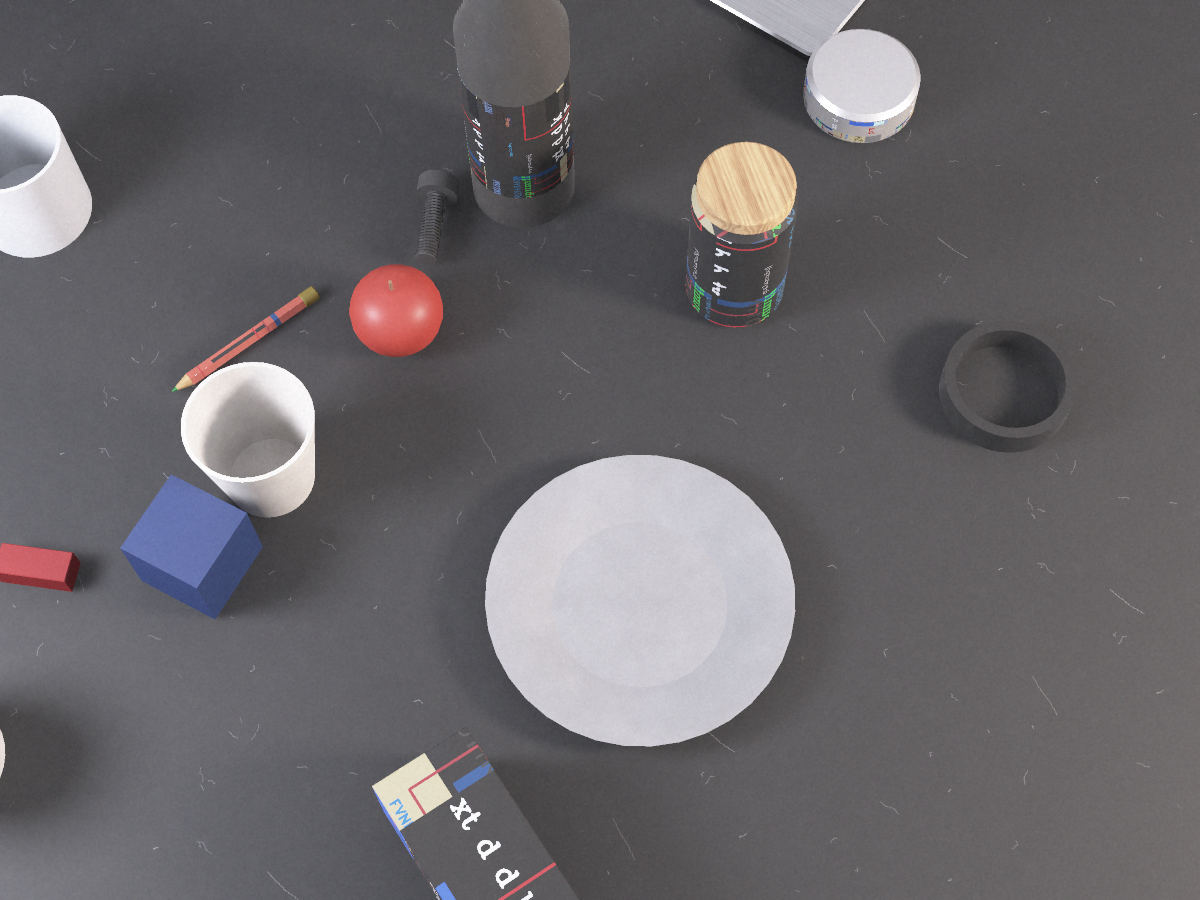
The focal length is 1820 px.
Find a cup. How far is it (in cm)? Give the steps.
Position in the image: (253, 436)
Edge pixels: (205, 379), (312, 486)
Size in pixels = sqrt((312 - 205)^2 + (486 - 379)^2) = 151 px
Actual size: about 10.1 cm
Depth = focal length * actual size / size in pixels = 1820 * 10.1 / 151 = 121.7 cm
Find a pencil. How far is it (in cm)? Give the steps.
Position in the image: (248, 338)
Edge pixels: (173, 391), (316, 291)
Size in pixels = sqrt((316 - 173)^2 + (391 - 291)^2) = 174 px
Actual size: about 12.3 cm
Depth = focal length * actual size / size in pixels = 1820 * 12.3 / 174 = 128.7 cm
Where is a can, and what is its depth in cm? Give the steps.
Position in the image: (861, 85)
Edge pixels: (850, 141), (872, 30)
Size in pixels = sqrt((872 - 850)^2 + (141 - 30)^2) = 113 px
Actual size: about 8.9 cm
Depth = focal length * actual size / size in pixels = 1820 * 8.9 / 113 = 143.3 cm
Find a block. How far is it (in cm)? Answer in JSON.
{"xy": [38, 567], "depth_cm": 121.1}
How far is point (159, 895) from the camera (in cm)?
113.8
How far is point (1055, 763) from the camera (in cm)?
117.0
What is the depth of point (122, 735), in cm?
118.2
